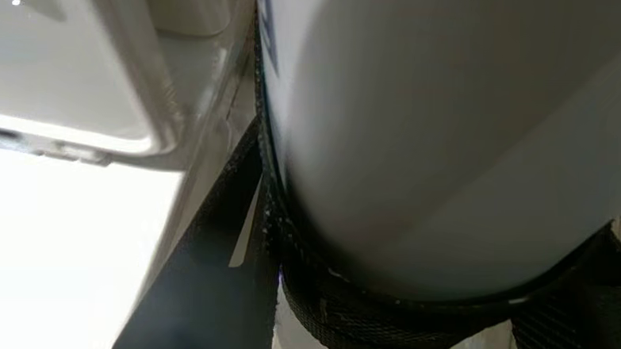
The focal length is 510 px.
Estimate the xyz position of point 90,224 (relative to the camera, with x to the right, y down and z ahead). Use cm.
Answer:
(-14.4, 3.2, 34.6)

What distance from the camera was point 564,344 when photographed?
77 mm

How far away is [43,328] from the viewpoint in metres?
0.339

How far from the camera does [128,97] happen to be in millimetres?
267

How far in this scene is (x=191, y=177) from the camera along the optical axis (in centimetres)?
36.1

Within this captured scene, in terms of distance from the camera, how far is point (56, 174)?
347mm

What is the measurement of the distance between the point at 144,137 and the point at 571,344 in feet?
0.891

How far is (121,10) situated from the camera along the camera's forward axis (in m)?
0.219

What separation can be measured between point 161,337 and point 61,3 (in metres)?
0.181

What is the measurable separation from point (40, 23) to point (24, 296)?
0.645ft

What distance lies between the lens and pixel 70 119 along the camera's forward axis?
297mm

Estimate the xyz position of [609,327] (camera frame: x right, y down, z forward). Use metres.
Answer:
(0.043, 0.022, 0.071)

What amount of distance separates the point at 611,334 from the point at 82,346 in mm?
338

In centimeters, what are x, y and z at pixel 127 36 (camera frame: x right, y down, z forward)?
(-8.2, -6.3, 23.1)

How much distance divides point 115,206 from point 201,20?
13.7cm

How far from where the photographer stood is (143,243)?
1.137 feet

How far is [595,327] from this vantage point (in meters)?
0.071

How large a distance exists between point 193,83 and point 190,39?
1.34 inches
